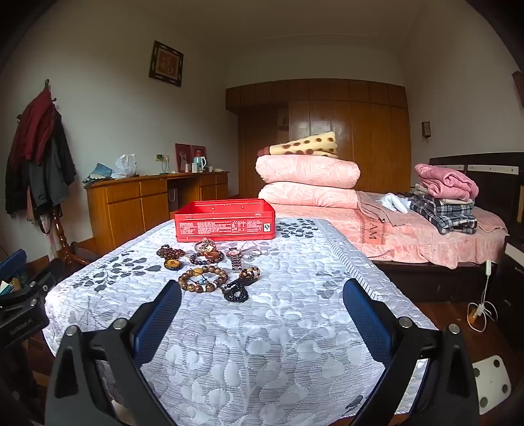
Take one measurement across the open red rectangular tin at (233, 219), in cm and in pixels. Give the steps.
True span: about 24.2 cm
Edges: (175, 222), (275, 218)
Apparent span = sqrt((275 - 175)^2 + (222 - 218)^2) = 100 px
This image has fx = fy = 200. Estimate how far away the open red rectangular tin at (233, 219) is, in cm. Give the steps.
Depth = focal length * true span / apparent span = 200 * 24.2 / 100 = 48.4 cm
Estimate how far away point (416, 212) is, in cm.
104.6
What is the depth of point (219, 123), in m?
3.653
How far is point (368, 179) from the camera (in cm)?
324.5
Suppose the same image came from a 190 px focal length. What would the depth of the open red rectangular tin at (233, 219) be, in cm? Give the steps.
Depth = focal length * true span / apparent span = 190 * 24.2 / 100 = 46.0 cm
